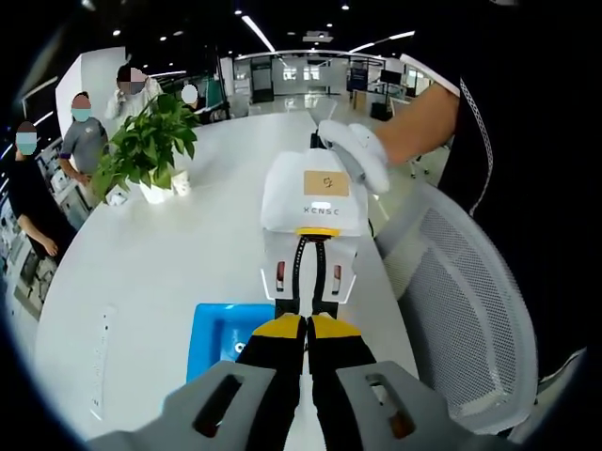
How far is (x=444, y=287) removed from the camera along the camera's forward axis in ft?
0.81

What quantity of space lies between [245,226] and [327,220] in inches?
14.30

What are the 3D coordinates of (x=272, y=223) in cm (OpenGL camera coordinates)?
(-1.9, 0.3, -11.6)

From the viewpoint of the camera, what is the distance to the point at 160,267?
35.0cm

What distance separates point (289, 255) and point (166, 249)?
1.270ft

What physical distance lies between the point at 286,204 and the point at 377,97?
4.90 metres

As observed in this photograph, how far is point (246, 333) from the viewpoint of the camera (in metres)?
0.26

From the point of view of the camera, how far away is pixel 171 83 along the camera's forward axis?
9.763 ft

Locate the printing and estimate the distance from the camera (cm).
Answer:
(319, 211), 10.7 cm

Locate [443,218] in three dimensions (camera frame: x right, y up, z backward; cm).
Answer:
(23.0, 1.5, -27.2)

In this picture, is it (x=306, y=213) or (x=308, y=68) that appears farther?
(x=308, y=68)

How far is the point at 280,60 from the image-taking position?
4.01m

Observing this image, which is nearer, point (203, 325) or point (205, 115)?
point (203, 325)

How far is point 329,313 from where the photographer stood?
0.17 metres

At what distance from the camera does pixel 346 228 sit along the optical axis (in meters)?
0.11

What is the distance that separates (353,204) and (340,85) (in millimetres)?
6020

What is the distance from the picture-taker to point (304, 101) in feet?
14.99

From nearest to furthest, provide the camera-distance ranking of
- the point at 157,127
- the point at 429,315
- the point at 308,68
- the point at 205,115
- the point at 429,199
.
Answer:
the point at 429,315, the point at 429,199, the point at 157,127, the point at 205,115, the point at 308,68
